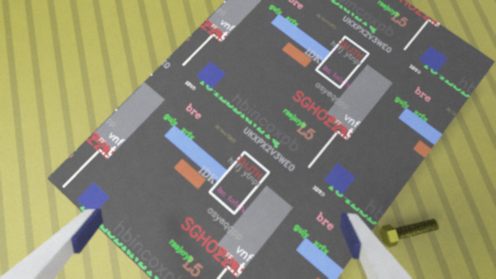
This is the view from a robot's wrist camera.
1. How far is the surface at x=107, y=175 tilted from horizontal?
0°
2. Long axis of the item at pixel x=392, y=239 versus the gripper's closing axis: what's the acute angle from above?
14°
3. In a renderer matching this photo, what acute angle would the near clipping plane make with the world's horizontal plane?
14°
